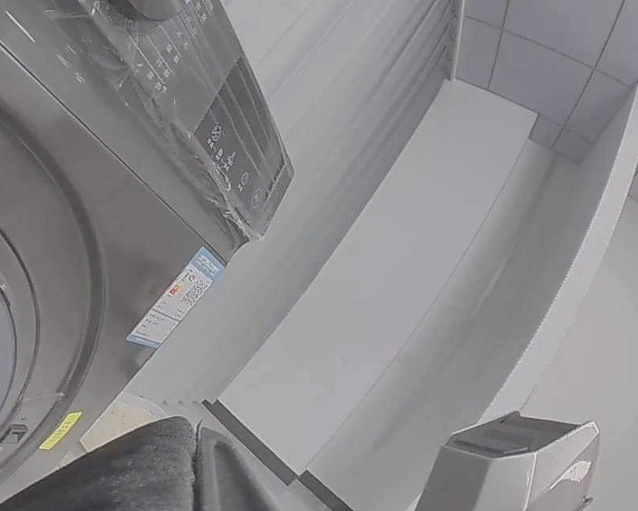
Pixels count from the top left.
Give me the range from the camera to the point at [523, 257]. 268 centimetres
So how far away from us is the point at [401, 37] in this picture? 190 centimetres
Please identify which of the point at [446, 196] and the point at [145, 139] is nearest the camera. the point at [145, 139]
